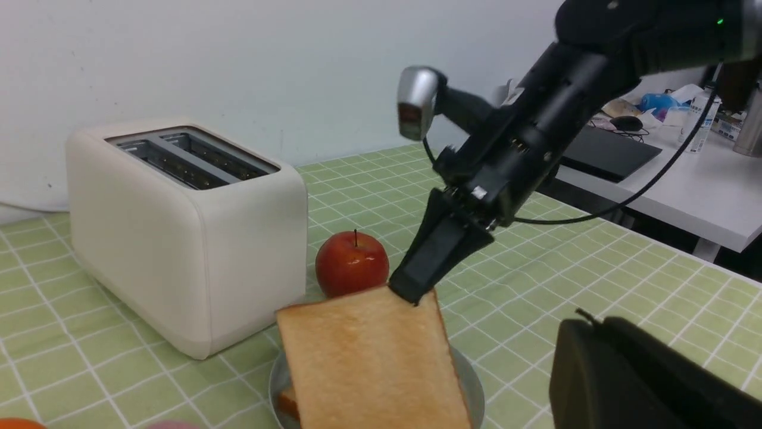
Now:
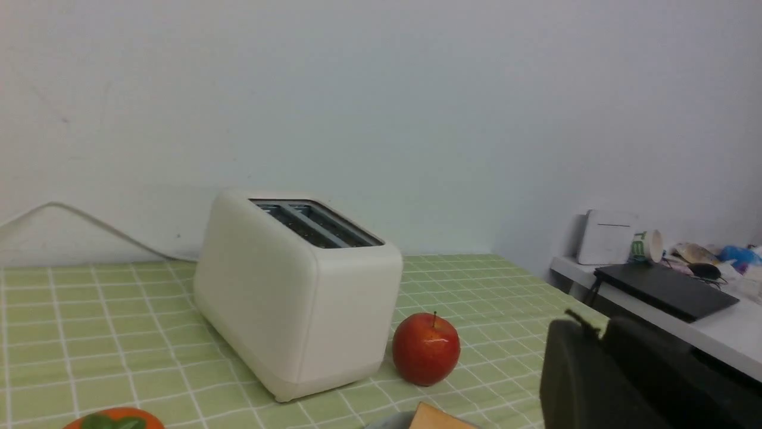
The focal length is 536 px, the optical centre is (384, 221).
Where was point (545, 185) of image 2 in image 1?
[463, 61]
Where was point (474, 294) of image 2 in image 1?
[401, 191]
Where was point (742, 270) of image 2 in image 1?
[661, 117]
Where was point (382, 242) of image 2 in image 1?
[278, 167]
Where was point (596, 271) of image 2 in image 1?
hidden
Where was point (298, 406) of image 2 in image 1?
[219, 359]
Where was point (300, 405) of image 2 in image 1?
[221, 357]
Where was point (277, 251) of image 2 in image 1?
[151, 201]
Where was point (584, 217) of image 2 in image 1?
[505, 87]
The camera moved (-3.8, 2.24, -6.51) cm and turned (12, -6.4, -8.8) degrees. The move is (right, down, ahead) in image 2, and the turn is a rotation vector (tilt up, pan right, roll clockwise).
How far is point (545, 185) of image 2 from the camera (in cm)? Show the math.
In image 1: (463, 61)
Lens distortion: small
Corrected for the turn = (463, 61) rotated by (-12, 6.4, 8.8) degrees = (536, 193)
Shift in x = 536 - 545 = -9 px, too small to triangulate
Estimated depth ≈ 122.5 cm
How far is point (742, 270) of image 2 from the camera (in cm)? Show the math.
In image 1: (661, 117)
Lens distortion: small
Corrected for the turn = (661, 117) rotated by (-12, 6.4, 8.8) degrees = (743, 278)
Shift in y = 278 - 270 = 8 px, too small to triangulate
Estimated depth ≈ 185.6 cm
